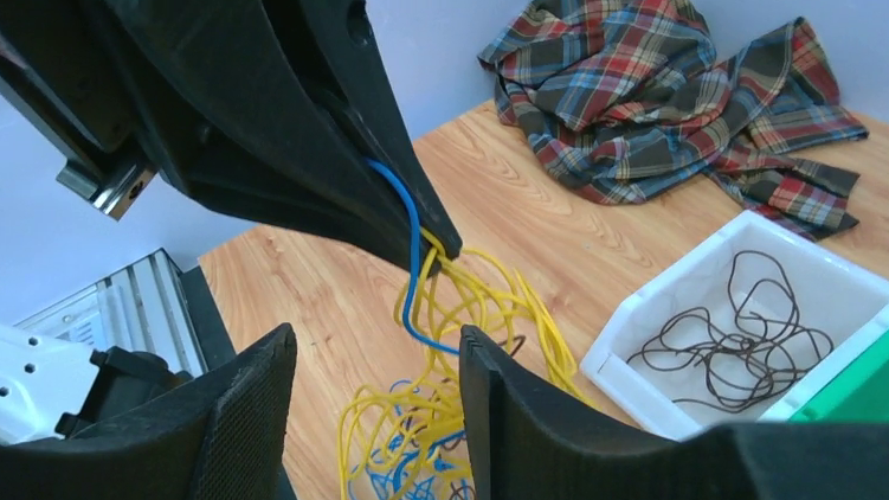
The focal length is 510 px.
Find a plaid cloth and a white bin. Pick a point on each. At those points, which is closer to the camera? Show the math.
Plaid cloth: pixel (638, 114), depth ≈ 56.6 cm
White bin: pixel (851, 302), depth ≈ 35.7 cm
Compare the depths: 35.7 < 56.6
Answer: white bin
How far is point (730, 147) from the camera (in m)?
0.541
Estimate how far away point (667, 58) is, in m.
0.586
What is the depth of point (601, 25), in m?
0.635
